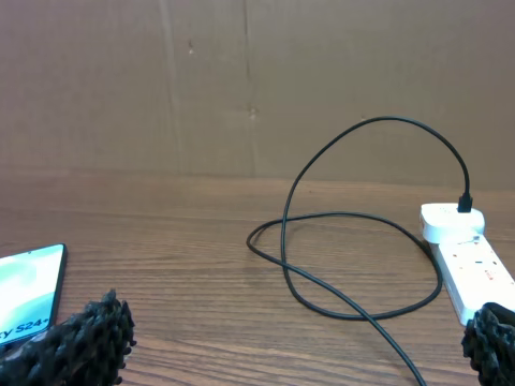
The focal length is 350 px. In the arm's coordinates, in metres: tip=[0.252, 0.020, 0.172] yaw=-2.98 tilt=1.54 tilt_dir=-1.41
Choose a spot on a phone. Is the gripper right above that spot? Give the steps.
Phone: at (14, 306)
Spot straight below the gripper: below the image
Offset right in the image: about -0.292 m
Offset up in the image: about 0.185 m
Image right, in the arm's axes = (cos(yaw), sin(yaw)) = (cos(-2.98), sin(-2.98)) = (-0.987, -0.161)
Image up, in the arm's axes = (-sin(yaw), cos(yaw)) = (0.161, -0.987)
Move = offset right * image right + offset up * image up = -0.292 * (-0.987, -0.161) + 0.185 * (0.161, -0.987) = (0.318, -0.136) m
Target = tip + move = (0.252, 0.020) + (0.318, -0.136) = (0.570, -0.116) m
Distance to move = sqrt(0.318^2 + (-0.136)^2) = 0.346 m
Lined up (within 0.02 m)? 0.346 >= 0.02, so no
